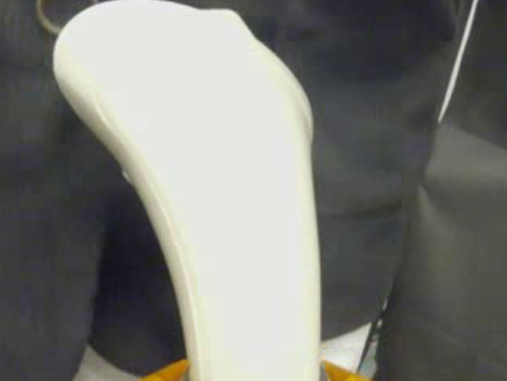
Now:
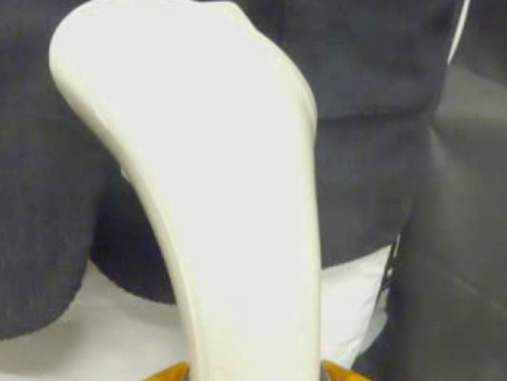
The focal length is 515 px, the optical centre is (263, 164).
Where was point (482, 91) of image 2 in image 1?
[472, 149]
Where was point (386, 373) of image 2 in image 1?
out of view
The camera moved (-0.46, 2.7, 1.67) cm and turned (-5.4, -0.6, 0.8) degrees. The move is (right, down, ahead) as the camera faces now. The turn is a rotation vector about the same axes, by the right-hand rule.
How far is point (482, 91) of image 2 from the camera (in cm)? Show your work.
Match in image 1: (472, 149)
Lens distortion: too large to triangulate
Depth: about 82.9 cm
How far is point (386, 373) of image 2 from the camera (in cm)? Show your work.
Match in image 1: out of view, so can't triangulate
Depth: about 108.3 cm
